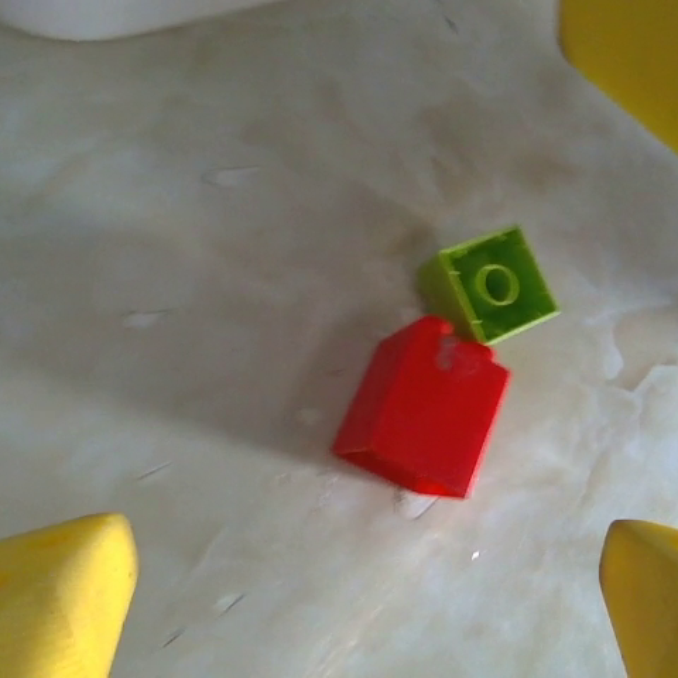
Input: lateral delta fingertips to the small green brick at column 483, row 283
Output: Right: 36 mm.
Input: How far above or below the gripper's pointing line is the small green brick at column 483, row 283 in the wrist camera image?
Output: Up: 13 mm.
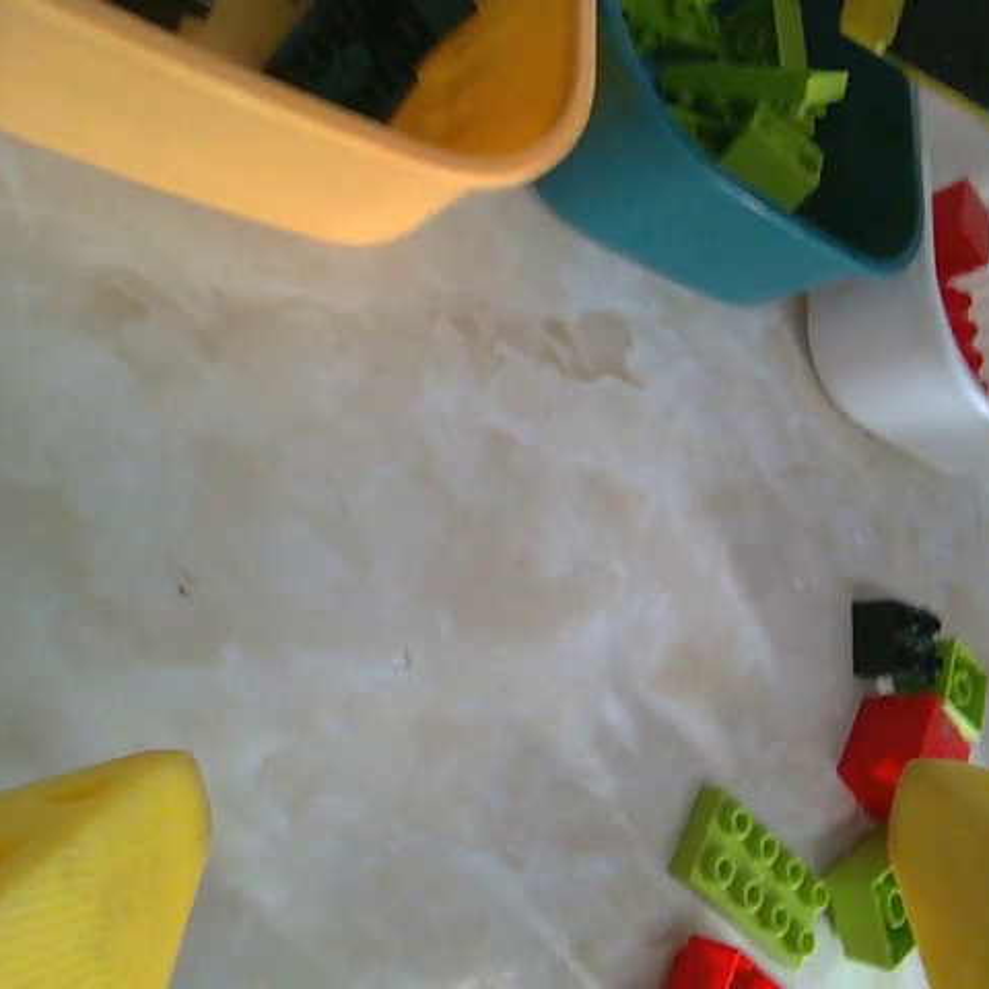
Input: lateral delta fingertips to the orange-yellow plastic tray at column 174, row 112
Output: Left: 72 mm.
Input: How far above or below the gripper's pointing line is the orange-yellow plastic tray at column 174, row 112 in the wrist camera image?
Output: Up: 71 mm.
